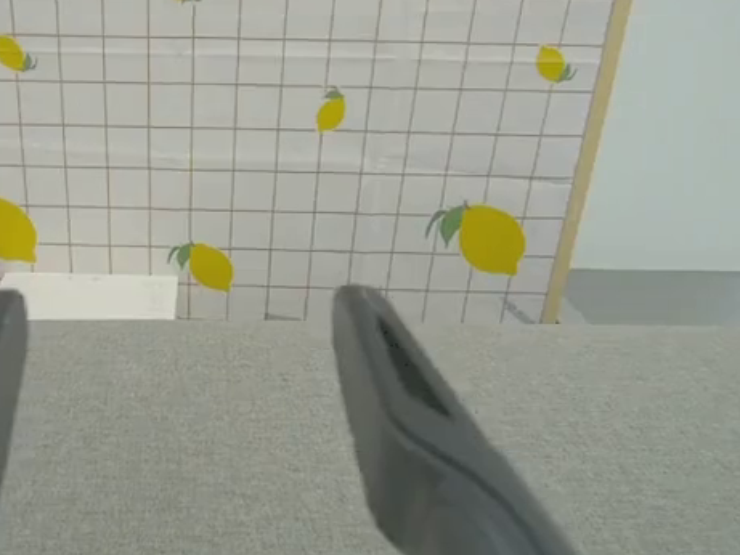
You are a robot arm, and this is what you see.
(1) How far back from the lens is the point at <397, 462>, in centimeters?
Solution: roughly 9.6 centimeters
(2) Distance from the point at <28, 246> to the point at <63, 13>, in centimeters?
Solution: roughly 28.5 centimeters
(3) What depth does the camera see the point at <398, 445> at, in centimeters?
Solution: roughly 9.5 centimeters
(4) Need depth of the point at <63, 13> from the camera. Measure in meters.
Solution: roughly 0.784 meters
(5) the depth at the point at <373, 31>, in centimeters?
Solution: roughly 86.8 centimeters
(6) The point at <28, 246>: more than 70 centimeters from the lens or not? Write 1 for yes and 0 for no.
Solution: 1
